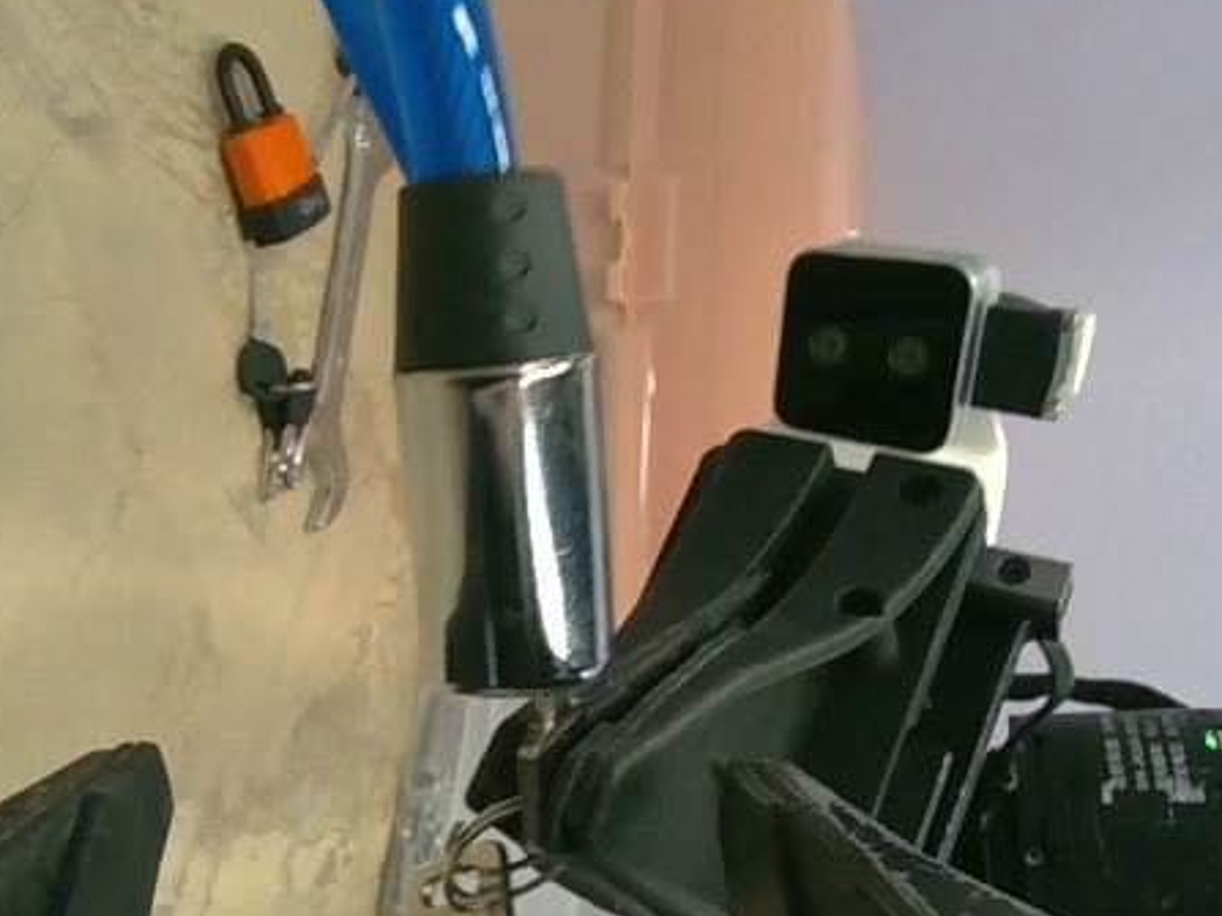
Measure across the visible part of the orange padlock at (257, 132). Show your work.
Real size ≈ 7.4 cm
Endpoints: (228, 44), (292, 236)
Size in the image = √((292 − 228)² + (236 − 44)²) = 202 px
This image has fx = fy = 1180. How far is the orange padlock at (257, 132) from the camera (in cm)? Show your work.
Distance = focal length × real size / size in the image = 1180 × 7.4 / 202 = 43.2 cm
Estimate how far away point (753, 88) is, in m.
0.617
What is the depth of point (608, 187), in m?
0.623
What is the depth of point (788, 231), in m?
0.600
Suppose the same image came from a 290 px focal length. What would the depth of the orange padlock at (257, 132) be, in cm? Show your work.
Distance = focal length × real size / size in the image = 290 × 7.4 / 202 = 10.6 cm
